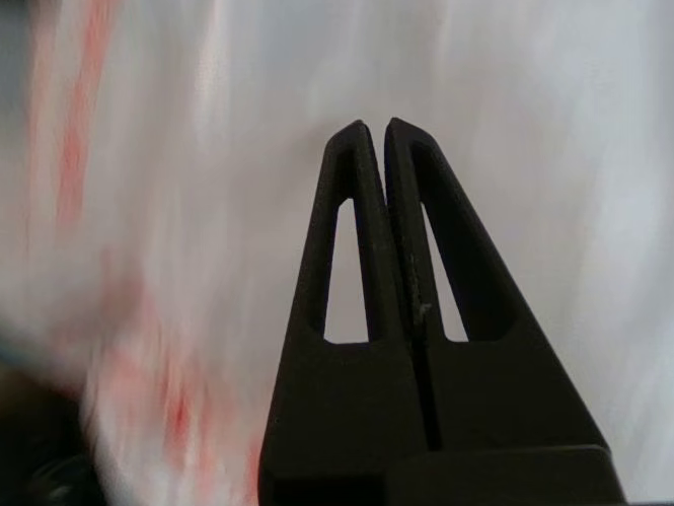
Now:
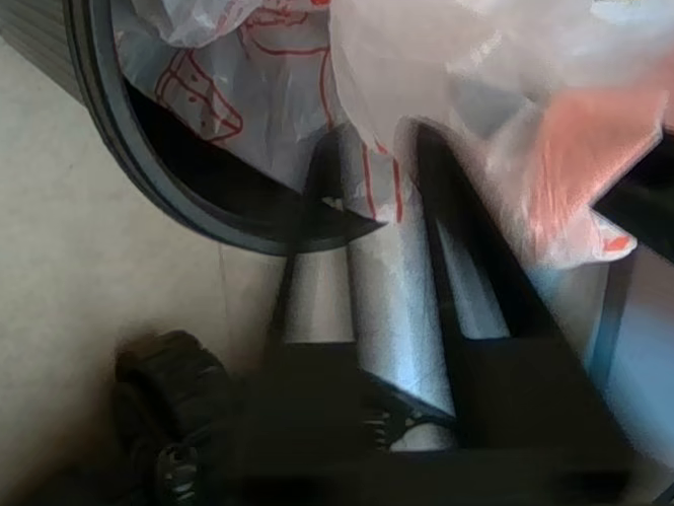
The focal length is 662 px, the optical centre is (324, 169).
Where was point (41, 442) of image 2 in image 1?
out of view
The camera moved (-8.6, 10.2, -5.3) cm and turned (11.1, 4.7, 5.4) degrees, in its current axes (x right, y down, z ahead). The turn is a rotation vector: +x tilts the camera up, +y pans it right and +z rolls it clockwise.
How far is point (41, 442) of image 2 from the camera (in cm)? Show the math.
Match in image 1: out of view, so can't triangulate
Estimated depth: about 57.5 cm
